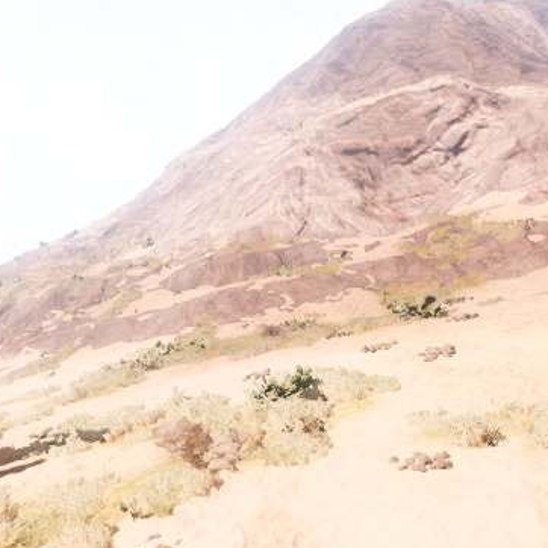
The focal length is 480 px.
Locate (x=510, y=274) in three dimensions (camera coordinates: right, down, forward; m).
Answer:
(7.33, 0.15, 15.77)

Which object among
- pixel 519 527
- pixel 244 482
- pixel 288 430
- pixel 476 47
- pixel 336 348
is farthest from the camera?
pixel 476 47

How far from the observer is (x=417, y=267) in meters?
17.4

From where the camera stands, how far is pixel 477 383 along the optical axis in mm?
6554

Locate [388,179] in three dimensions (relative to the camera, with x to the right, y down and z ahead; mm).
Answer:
(5631, -4507, 25730)

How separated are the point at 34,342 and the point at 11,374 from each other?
469cm

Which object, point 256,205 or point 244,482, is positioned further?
point 256,205

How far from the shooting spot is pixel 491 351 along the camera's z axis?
8.10 m

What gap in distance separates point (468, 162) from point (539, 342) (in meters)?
18.3

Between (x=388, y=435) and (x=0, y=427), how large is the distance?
790 cm

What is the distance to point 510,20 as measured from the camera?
60.9 metres

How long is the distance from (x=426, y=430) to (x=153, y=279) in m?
21.0

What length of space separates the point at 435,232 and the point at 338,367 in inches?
478

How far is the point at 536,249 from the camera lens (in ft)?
54.0

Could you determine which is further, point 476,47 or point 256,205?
point 476,47

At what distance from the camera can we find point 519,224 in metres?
17.4

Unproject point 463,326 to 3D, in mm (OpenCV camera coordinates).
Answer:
(4173, 1224, 10945)

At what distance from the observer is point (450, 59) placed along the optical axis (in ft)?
125

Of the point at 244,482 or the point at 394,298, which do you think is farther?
the point at 394,298

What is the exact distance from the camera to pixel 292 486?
4.27m

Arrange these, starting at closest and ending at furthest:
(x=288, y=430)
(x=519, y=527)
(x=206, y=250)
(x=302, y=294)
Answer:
(x=519, y=527)
(x=288, y=430)
(x=302, y=294)
(x=206, y=250)

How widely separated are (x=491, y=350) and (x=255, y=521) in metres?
6.07

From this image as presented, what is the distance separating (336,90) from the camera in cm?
3997
